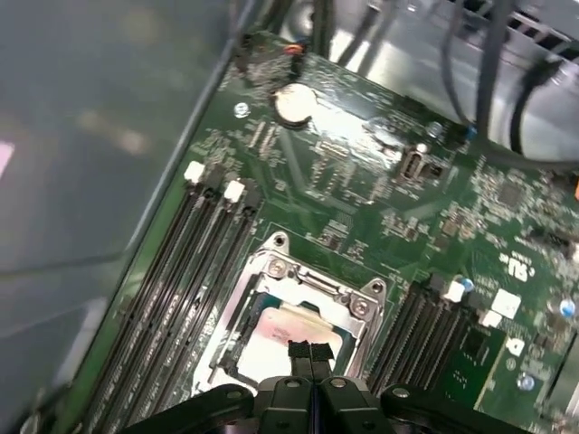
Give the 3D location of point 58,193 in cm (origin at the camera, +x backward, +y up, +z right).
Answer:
(-10.5, 0.8, -6.9)

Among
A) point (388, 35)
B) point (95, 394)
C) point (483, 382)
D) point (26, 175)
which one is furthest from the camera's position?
point (388, 35)

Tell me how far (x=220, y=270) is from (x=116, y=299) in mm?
55

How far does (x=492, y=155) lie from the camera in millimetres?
180

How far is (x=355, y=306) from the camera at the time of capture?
0.18 m

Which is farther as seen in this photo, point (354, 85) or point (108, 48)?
point (354, 85)

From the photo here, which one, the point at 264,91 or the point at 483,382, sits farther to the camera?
the point at 264,91

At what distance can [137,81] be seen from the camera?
11.8cm

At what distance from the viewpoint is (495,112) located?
205 millimetres

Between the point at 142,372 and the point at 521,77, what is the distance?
265mm

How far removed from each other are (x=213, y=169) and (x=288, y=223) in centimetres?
4.8

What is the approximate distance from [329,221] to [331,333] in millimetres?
56

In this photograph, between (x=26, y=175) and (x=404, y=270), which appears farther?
(x=404, y=270)

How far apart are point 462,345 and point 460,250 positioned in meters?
0.05

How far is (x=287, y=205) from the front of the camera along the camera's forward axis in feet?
0.61

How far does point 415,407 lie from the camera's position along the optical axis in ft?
0.34

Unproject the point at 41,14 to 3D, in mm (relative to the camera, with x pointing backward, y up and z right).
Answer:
(-72, 42, -51)

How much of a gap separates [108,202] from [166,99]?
0.155 ft

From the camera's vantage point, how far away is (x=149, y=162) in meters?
0.16

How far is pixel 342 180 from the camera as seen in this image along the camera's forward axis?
0.19 metres

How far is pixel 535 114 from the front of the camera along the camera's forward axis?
20.6cm

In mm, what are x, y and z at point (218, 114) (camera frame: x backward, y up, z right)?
(-186, 56, -37)

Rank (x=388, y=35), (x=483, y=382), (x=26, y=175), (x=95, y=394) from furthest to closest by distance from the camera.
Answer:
(x=388, y=35) > (x=95, y=394) > (x=483, y=382) > (x=26, y=175)
